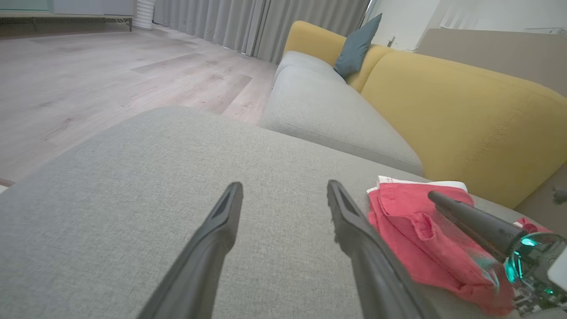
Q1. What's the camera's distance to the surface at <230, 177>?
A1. ~28.9 cm

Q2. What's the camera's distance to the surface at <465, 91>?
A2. ~70.7 cm

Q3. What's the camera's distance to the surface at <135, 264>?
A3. ~17.6 cm

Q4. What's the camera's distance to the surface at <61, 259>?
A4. ~16.3 cm

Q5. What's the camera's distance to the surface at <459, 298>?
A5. ~23.8 cm

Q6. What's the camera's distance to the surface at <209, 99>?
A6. ~146.2 cm

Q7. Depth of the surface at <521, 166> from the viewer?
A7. ~60.6 cm

